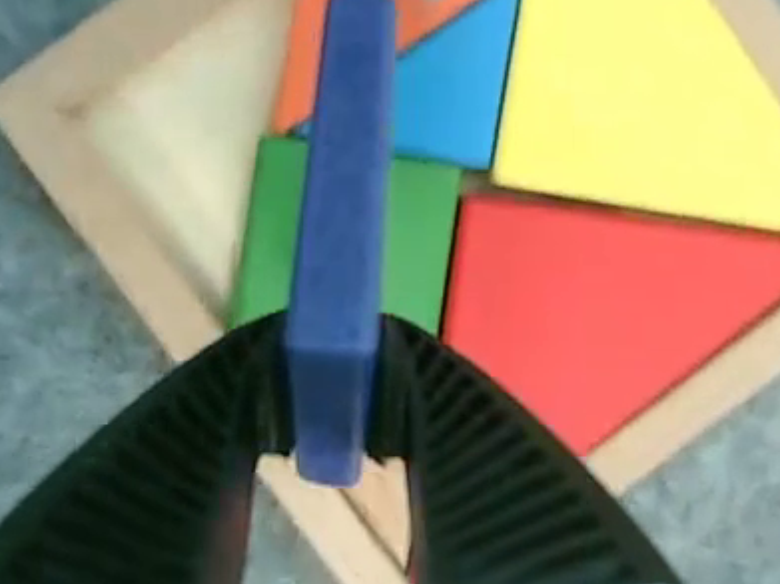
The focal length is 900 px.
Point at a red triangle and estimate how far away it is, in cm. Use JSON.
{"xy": [587, 307], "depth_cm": 15.8}
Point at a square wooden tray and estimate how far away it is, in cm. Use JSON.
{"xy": [138, 114], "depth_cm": 15.9}
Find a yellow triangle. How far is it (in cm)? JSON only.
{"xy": [639, 108], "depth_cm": 15.7}
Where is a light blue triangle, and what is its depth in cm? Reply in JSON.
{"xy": [449, 78], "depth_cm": 15.4}
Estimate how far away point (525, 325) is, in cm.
15.7
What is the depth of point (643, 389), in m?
0.160
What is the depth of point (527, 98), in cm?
15.6
